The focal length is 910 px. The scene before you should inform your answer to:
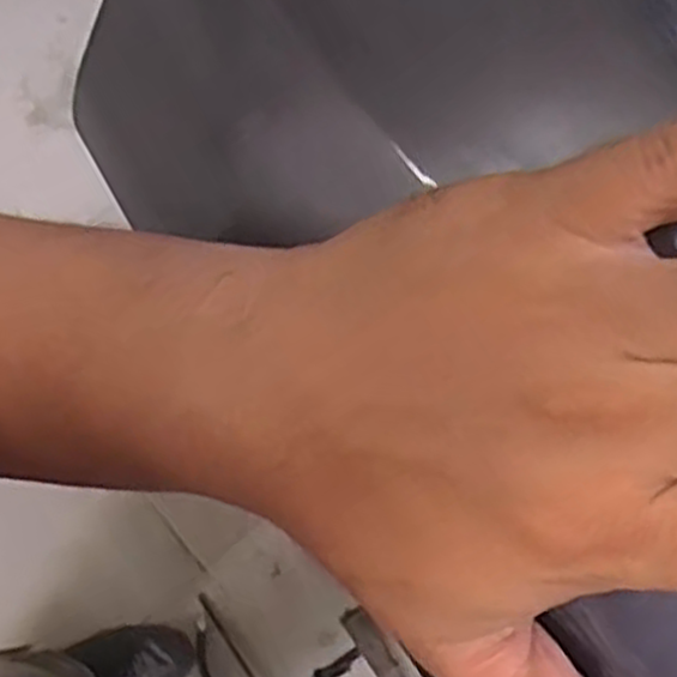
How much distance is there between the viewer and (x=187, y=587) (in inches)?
52.14

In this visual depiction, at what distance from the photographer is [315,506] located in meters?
0.203

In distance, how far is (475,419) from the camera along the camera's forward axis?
0.599 feet

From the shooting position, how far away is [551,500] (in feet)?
0.584

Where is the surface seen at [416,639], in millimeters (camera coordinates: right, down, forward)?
(18, 68, 206)

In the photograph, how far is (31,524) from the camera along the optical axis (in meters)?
1.331

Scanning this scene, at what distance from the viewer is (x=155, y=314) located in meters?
0.211

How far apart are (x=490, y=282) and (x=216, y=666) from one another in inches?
48.02

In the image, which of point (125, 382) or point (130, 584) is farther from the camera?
point (130, 584)

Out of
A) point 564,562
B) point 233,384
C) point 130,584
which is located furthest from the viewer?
point 130,584

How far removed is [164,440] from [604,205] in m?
0.111

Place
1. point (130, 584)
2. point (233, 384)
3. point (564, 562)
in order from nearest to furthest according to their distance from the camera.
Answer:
1. point (564, 562)
2. point (233, 384)
3. point (130, 584)

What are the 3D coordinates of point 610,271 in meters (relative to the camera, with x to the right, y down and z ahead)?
(0.054, -0.013, 0.181)

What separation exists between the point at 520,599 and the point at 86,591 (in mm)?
1228

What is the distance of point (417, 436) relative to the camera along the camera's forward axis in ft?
0.618

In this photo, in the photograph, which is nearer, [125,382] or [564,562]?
[564,562]

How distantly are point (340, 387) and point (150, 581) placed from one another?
120.7 centimetres

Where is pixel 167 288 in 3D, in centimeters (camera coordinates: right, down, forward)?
(-4.0, -1.2, 21.3)

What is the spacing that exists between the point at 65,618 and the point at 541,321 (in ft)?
4.108

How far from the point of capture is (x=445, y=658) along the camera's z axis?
20.6cm

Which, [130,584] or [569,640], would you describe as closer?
[569,640]

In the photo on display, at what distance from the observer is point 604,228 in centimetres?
18.3

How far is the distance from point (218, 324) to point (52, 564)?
1.229m
